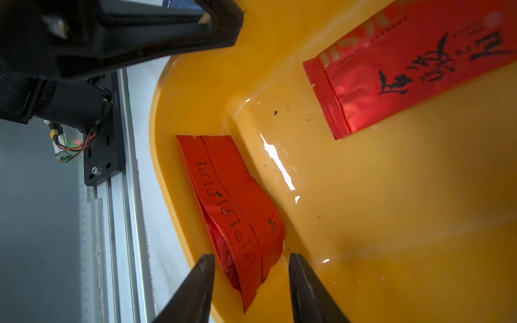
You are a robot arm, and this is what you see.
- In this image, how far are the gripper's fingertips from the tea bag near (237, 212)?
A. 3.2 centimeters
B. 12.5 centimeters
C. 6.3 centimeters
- A
